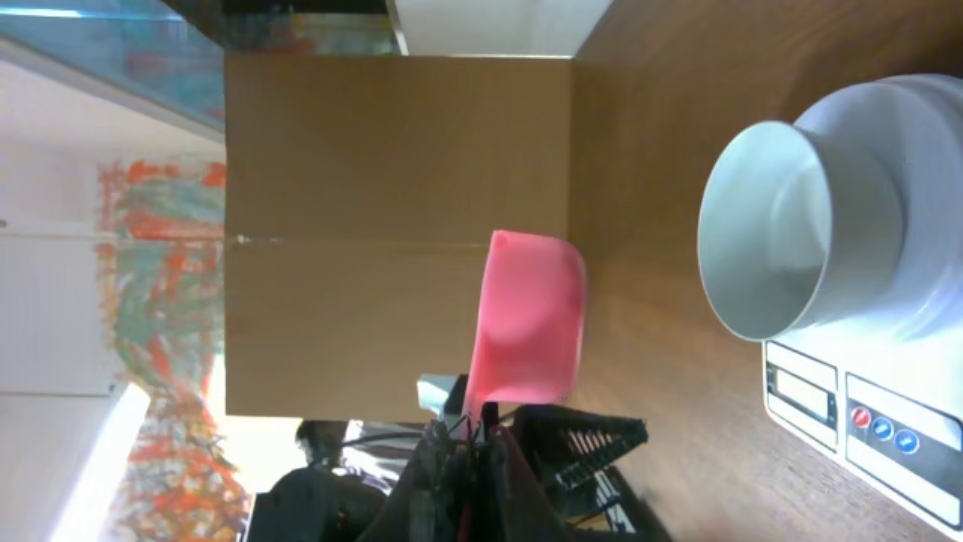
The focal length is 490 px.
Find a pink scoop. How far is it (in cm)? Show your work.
Pixel: (533, 283)
Edges: (518, 403), (544, 236)
Span in the image = √((544 − 518)² + (403 − 236)²) = 169 px
True span ≈ 3.8 cm
Distance from the camera = focal length × true span ÷ span in the image = 490 × 3.8 ÷ 169 = 11.0 cm
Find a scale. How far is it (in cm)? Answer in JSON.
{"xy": [864, 371], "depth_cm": 26.9}
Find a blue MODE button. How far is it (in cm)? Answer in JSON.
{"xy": [908, 441], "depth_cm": 24.7}
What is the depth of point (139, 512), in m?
2.469
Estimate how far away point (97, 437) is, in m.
2.286
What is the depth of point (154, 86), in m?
2.251
